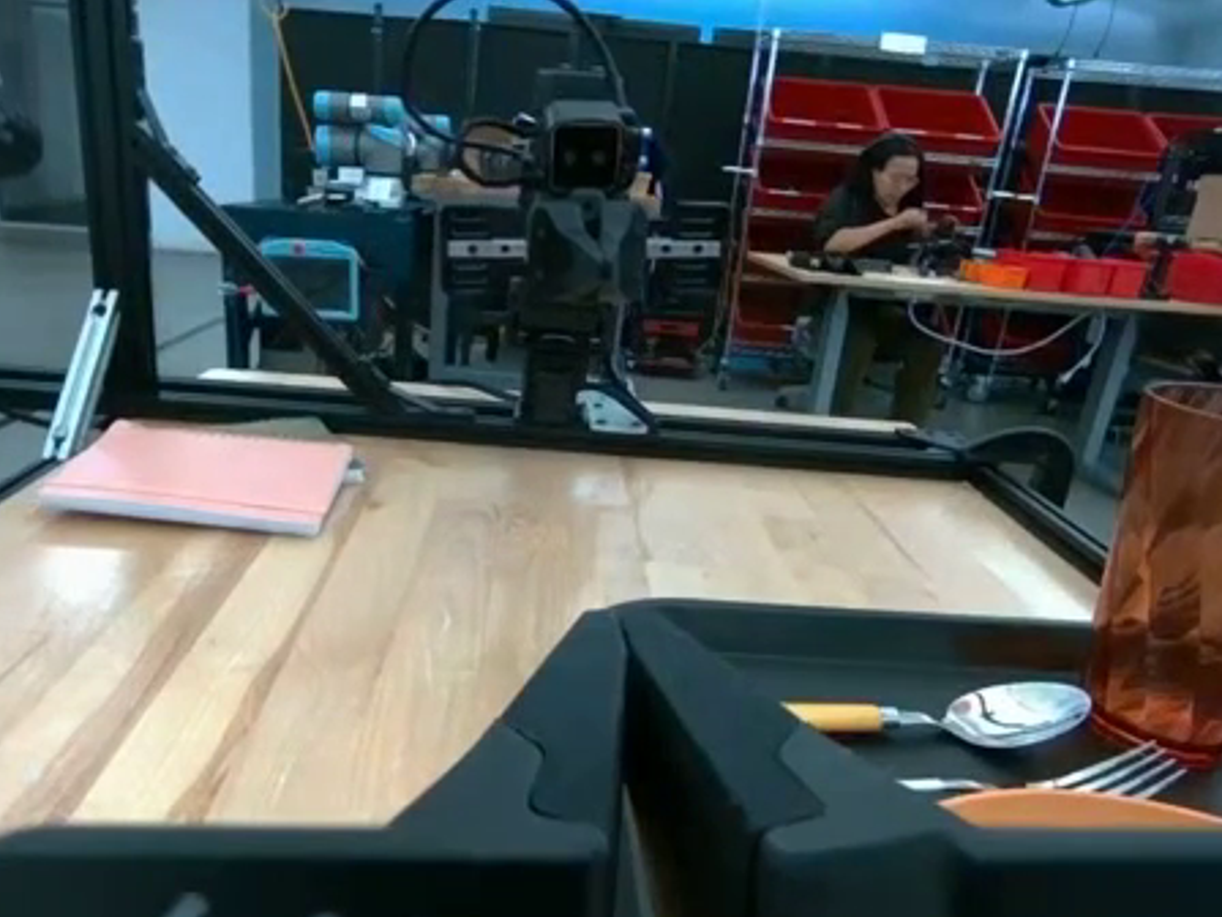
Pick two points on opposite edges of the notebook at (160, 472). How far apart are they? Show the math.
True size: about 18.0 cm
Opposite edges: (67, 462), (335, 491)
Size in the image = sqrt((335 - 67)^2 + (491 - 462)^2) = 270 px
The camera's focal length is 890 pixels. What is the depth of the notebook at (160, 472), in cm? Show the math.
Distance from the camera = focal length * true size / size in the image = 890 * 18.0 / 270 = 59.3 cm
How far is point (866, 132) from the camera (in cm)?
362.4
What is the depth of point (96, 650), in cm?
41.5
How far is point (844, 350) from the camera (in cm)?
319.2
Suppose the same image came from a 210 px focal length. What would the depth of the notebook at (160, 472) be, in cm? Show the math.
Distance from the camera = focal length * true size / size in the image = 210 * 18.0 / 270 = 14.0 cm
